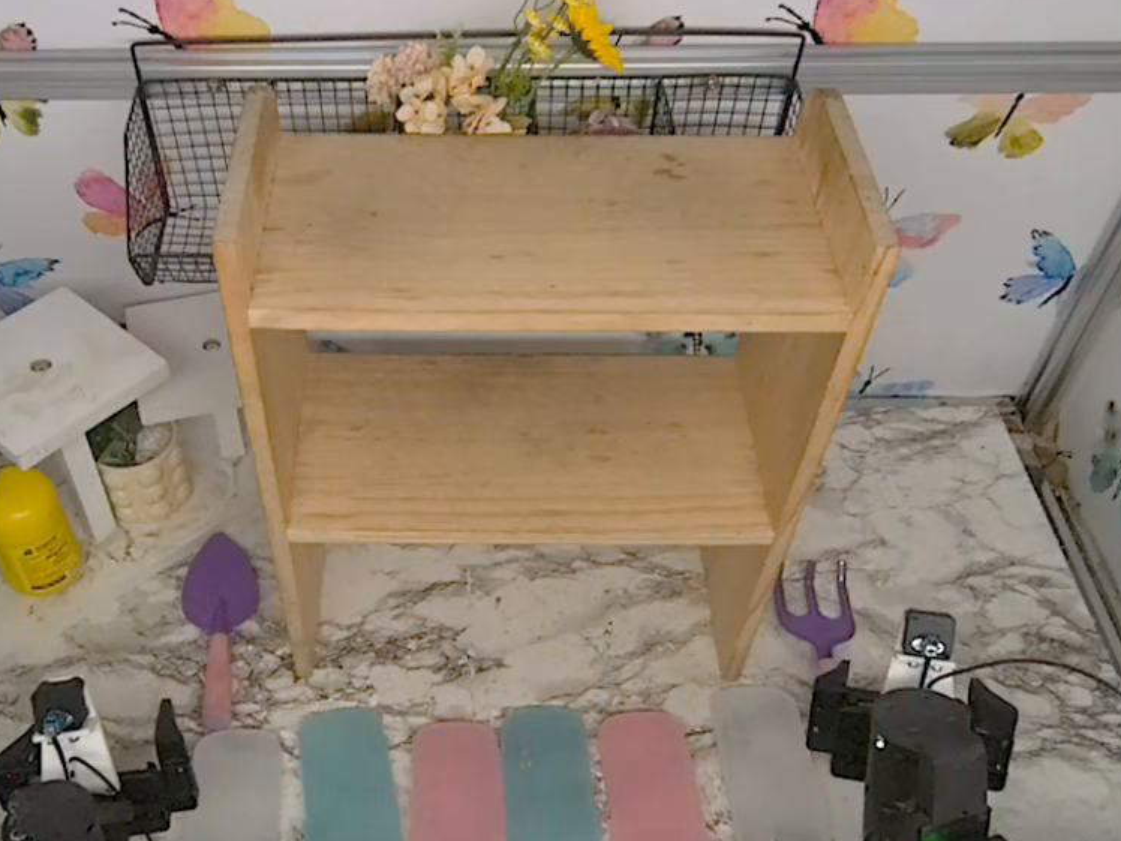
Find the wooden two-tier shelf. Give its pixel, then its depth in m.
(340, 254), 0.730 m
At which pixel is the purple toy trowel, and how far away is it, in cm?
(221, 582), 109.4 cm
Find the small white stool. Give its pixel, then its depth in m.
(38, 383), 0.942 m
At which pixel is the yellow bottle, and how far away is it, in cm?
(32, 534), 99.4 cm
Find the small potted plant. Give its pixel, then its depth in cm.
(143, 466), 106.5 cm
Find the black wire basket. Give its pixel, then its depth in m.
(173, 147), 0.988 m
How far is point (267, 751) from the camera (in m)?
0.962
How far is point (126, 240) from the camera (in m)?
0.905
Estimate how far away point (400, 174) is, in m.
0.791
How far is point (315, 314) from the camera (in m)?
0.695
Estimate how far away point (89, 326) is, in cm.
98.8
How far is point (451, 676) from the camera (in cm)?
102.4
